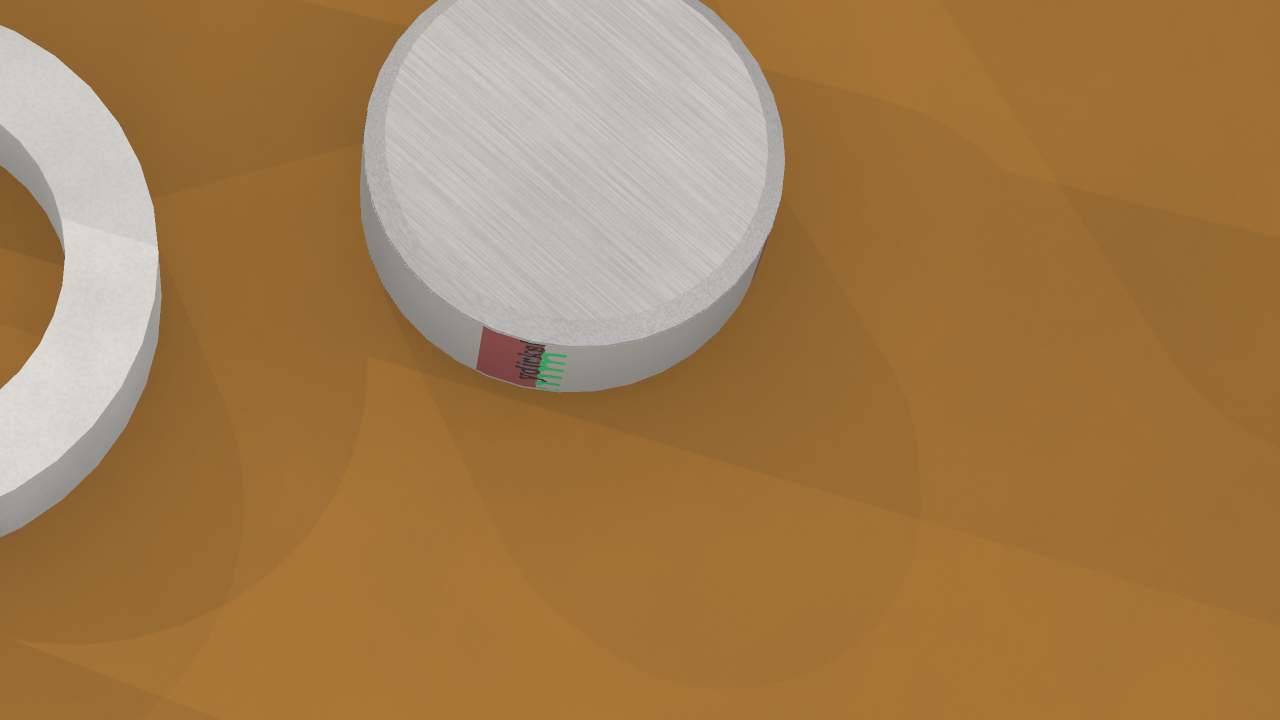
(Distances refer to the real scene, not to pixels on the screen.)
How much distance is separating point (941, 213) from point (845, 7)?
51 millimetres

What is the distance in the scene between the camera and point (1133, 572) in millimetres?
726

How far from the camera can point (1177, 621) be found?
2.373 feet

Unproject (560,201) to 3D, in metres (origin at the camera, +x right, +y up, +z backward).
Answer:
(-0.016, 0.031, -0.703)

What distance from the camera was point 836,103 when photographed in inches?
29.76

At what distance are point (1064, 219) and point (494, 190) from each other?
0.129 meters

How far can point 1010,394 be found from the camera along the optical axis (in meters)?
0.737

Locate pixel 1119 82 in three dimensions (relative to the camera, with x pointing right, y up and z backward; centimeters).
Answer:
(10.3, 6.0, -76.4)

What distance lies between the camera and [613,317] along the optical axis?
69.6cm

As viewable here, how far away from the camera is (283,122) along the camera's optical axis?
2.433ft

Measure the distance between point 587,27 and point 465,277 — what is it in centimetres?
6.0

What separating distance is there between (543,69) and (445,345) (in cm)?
5.9

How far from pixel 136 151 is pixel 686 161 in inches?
4.61

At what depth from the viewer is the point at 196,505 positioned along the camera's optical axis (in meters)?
0.711

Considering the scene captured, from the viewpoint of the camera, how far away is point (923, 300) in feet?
2.435

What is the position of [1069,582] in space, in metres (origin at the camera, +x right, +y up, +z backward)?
(0.088, -0.045, -0.724)

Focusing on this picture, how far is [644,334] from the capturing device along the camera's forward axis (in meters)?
0.699

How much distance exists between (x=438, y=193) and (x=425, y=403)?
0.047 m
